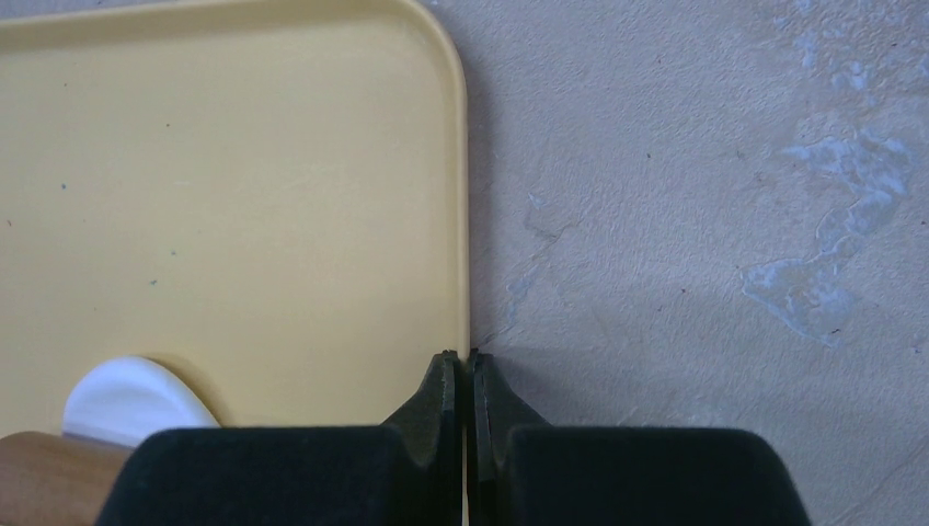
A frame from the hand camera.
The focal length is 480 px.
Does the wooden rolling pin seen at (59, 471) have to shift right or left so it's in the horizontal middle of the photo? right
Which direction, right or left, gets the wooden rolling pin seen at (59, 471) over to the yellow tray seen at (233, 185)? right
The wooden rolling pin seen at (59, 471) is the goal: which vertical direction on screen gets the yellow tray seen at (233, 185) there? down
